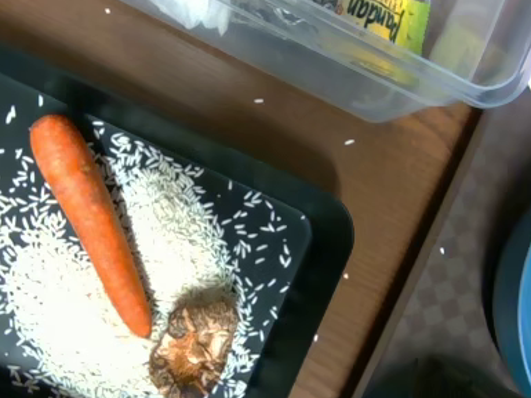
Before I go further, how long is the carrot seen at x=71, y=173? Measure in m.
0.133 metres.

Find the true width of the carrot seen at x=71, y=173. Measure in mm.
24 millimetres.

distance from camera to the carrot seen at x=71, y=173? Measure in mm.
242 millimetres.

